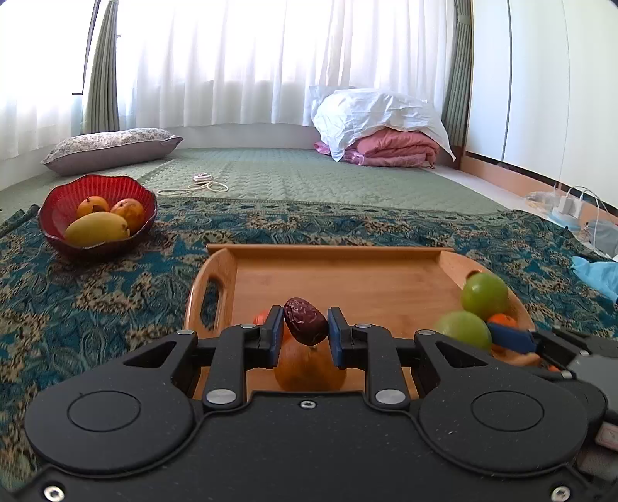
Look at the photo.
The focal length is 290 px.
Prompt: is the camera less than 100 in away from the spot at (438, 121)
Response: Yes

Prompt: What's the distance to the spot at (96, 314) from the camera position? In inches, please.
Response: 9.7 in from the camera.

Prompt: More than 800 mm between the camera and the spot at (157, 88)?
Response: Yes

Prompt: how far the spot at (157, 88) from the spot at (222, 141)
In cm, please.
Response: approx 53.6 cm

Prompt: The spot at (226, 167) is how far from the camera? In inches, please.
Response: Depth: 40.5 in.

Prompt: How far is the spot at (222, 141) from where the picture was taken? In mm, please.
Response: I'd estimate 1560 mm.

